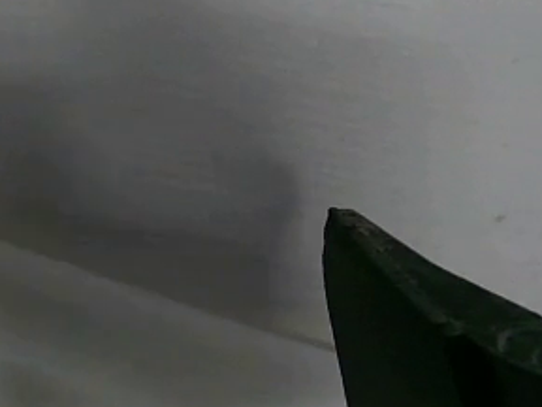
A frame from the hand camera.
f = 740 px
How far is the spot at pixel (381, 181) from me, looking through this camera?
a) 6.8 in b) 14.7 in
a)
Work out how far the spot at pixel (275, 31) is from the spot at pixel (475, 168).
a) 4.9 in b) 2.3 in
b)
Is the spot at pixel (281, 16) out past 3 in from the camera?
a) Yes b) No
a)
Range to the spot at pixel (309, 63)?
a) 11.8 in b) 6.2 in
b)
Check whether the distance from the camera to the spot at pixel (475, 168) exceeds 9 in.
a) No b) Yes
a)
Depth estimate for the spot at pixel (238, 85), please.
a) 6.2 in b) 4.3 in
a)
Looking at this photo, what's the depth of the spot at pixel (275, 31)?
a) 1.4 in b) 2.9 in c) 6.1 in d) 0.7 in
c)
